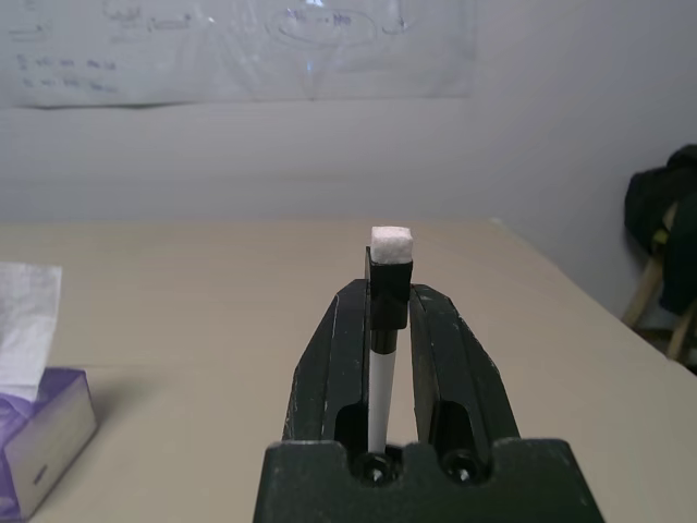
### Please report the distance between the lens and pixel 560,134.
129 cm

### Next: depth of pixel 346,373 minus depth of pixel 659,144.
-122 cm

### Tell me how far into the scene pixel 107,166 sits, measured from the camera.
128 cm

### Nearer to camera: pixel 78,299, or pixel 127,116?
Pixel 78,299

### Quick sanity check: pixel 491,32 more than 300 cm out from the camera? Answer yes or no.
No

